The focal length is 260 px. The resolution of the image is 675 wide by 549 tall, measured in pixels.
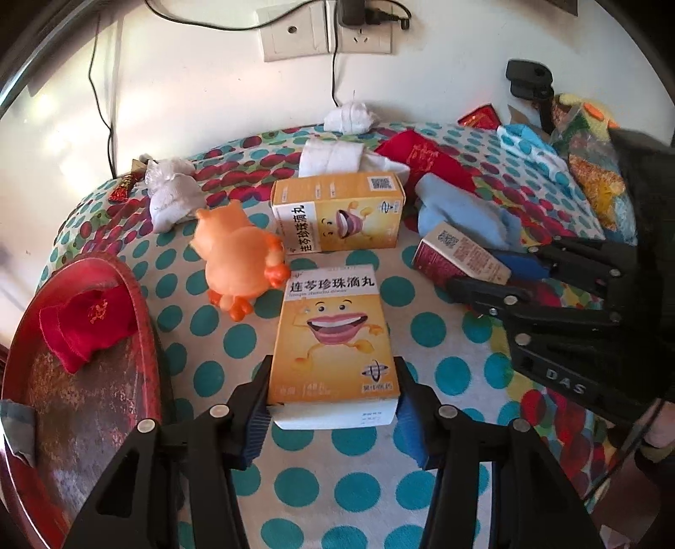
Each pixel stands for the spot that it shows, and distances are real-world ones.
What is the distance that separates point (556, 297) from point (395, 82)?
346mm

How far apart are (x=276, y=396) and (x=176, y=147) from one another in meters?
0.401

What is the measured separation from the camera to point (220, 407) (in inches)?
2.91

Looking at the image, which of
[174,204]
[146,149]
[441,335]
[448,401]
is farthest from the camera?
[146,149]

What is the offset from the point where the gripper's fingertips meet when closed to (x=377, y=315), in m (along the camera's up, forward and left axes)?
(0.024, -0.013, -0.020)

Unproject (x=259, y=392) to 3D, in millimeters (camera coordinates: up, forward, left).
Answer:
(-37, 88, 27)

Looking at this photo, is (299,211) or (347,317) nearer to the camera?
(347,317)

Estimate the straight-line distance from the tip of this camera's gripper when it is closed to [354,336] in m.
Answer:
0.028

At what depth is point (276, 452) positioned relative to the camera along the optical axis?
0.404 ft

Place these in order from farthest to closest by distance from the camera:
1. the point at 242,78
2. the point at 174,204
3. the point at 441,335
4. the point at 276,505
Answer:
1. the point at 242,78
2. the point at 174,204
3. the point at 441,335
4. the point at 276,505

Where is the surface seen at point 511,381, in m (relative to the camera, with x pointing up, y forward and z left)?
(-0.058, 0.133, -0.117)

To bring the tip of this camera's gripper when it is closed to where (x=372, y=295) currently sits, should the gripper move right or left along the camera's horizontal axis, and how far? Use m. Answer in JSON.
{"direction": "right", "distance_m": 0.020}

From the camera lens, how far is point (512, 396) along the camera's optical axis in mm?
128

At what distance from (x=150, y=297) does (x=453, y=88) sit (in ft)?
1.594

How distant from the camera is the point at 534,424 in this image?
0.115 meters

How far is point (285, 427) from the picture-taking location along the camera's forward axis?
101 mm

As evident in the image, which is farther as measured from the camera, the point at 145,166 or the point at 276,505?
the point at 145,166

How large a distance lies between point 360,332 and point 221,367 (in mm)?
98

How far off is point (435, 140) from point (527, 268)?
258 mm

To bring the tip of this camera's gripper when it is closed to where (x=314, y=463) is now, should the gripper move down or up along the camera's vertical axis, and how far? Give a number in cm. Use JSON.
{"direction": "down", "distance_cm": 5.9}

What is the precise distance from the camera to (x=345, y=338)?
0.109 m

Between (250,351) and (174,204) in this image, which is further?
(174,204)

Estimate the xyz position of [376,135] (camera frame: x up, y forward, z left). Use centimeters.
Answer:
(21.3, 30.3, -5.9)

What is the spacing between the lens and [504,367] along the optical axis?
0.139 meters

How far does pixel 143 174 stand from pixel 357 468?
0.465m

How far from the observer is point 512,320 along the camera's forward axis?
105 mm

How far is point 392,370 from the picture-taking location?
0.096 metres
